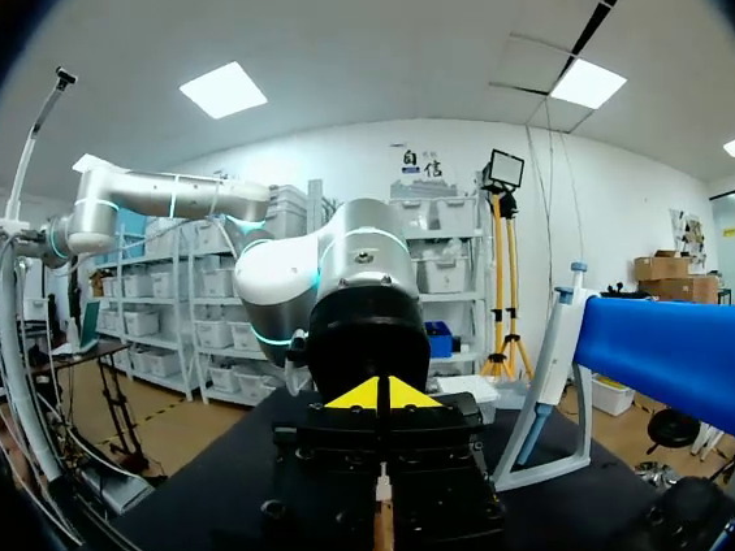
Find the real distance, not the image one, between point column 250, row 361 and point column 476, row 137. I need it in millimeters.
3008 millimeters.
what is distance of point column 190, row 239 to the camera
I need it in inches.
81.9 inches.
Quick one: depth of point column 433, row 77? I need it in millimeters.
1719 millimeters.
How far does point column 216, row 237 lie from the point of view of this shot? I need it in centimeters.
201.6 centimeters.
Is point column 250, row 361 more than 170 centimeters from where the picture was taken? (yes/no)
Yes.
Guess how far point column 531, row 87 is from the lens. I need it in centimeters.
161.3 centimeters.
